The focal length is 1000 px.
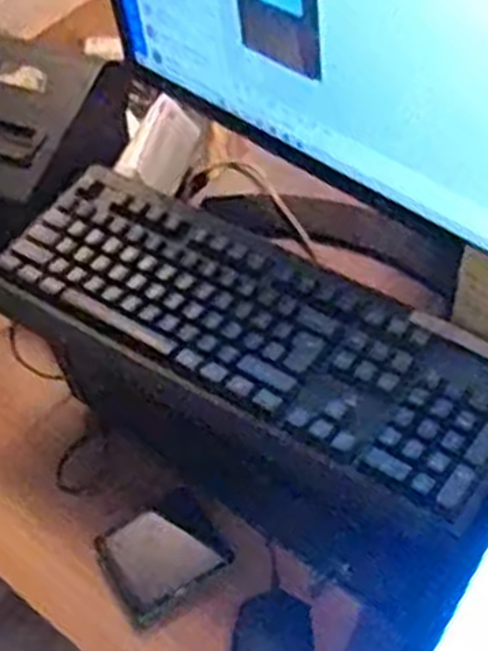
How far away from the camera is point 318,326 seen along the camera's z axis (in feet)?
2.41

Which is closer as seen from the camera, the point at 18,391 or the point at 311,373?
the point at 311,373

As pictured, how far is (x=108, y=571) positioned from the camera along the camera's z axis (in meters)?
0.79

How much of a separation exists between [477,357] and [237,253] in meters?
0.21

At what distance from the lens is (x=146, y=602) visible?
2.494 feet

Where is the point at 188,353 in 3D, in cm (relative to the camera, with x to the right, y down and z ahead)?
(-4.0, 2.1, 73.6)

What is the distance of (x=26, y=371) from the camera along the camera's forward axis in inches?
34.59

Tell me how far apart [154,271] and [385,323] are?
18.7cm

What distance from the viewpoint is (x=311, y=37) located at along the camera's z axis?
0.67 meters

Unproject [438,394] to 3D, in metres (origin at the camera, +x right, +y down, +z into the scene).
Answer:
(0.135, 0.048, 0.684)

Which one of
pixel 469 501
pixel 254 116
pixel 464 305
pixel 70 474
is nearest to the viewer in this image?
pixel 469 501

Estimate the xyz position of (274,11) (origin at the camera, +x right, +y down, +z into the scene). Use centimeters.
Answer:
(2.1, -20.8, 68.3)

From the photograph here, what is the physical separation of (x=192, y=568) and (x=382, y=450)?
194 mm

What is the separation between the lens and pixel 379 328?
72.3 centimetres

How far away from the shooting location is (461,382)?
686 mm

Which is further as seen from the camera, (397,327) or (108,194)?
(108,194)

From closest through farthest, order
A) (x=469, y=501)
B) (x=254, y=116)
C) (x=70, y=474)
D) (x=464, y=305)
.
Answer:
(x=469, y=501) < (x=464, y=305) < (x=254, y=116) < (x=70, y=474)

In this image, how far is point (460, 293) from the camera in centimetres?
70.1

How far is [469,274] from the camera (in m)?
0.69

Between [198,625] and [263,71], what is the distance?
41.6cm

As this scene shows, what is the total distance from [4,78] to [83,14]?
0.18 m

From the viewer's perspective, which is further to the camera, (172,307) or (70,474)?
(70,474)

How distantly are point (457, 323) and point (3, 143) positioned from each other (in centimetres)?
45.9
